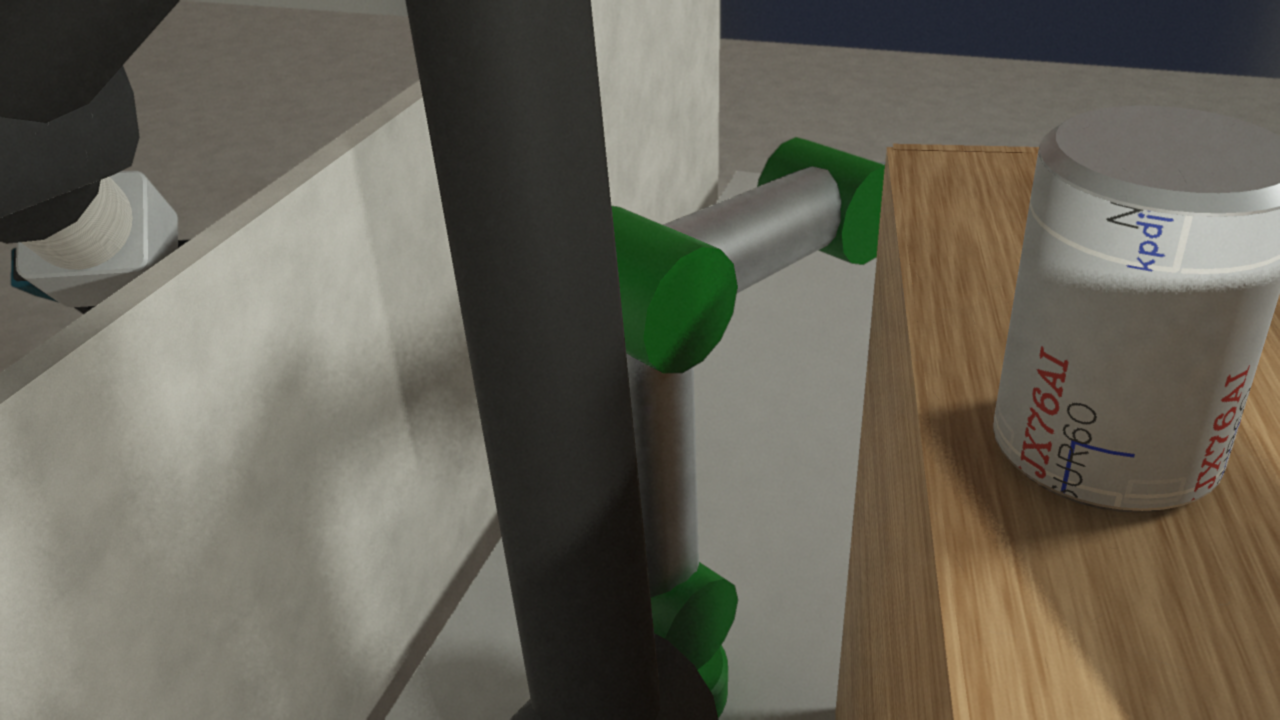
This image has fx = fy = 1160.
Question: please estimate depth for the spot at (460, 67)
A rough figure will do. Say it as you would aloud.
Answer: forty-six centimetres

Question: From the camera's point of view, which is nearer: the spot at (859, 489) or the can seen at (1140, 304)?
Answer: the can seen at (1140, 304)

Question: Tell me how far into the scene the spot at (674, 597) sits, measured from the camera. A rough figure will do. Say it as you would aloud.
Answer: seventy-eight centimetres

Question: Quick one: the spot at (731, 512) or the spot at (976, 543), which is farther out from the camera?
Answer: the spot at (731, 512)

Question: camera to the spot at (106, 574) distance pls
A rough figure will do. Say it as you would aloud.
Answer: sixty-one centimetres

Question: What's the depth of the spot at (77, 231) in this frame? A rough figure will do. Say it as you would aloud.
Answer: fifty-nine centimetres

